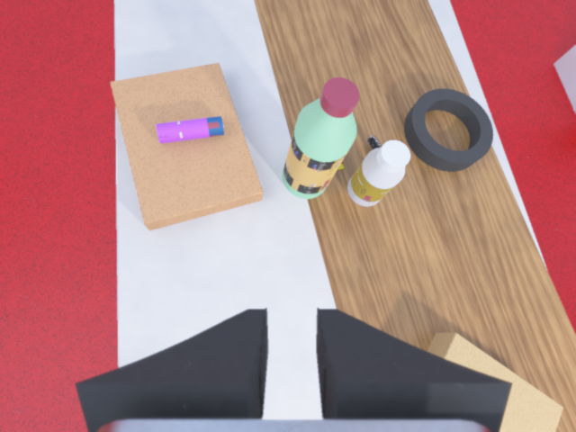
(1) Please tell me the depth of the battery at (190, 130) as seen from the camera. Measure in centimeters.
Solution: 39.6
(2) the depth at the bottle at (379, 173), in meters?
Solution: 0.377
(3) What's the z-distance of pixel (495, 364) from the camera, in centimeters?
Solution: 36.4
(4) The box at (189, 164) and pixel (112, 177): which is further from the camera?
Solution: pixel (112, 177)
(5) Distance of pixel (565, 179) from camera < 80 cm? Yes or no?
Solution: no
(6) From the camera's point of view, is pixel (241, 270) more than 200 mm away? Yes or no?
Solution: yes
